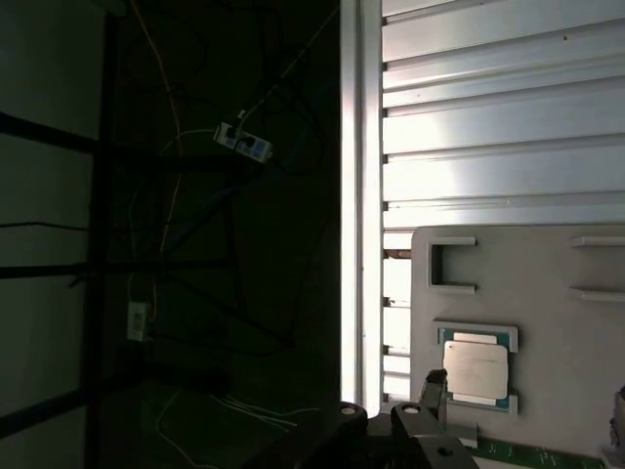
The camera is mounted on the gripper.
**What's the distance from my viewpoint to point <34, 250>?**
It's about 128.2 cm away.

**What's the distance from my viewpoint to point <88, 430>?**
It's about 150.2 cm away.

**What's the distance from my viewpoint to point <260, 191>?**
It's about 125.0 cm away.

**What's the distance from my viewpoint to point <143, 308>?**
It's about 145.1 cm away.

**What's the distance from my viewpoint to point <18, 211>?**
It's about 123.7 cm away.

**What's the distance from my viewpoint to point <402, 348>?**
It's about 29.6 cm away.

